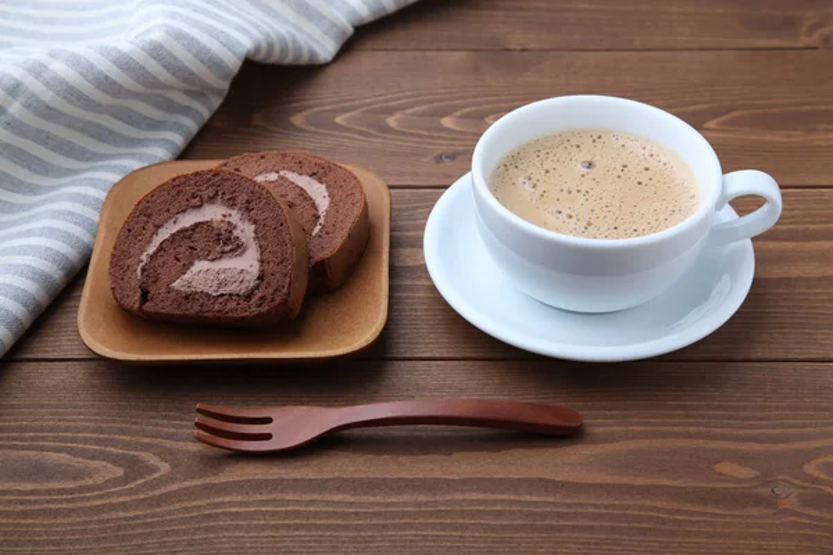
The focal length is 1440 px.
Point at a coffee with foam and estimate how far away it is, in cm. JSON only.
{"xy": [597, 185], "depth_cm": 63.0}
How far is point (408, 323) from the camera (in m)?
0.64
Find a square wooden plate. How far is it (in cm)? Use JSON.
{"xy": [208, 343], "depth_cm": 62.6}
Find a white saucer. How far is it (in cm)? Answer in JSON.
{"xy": [565, 326], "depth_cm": 62.2}
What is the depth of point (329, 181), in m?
0.68
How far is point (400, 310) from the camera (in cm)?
65.1
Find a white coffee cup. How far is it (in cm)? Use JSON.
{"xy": [611, 257], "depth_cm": 58.0}
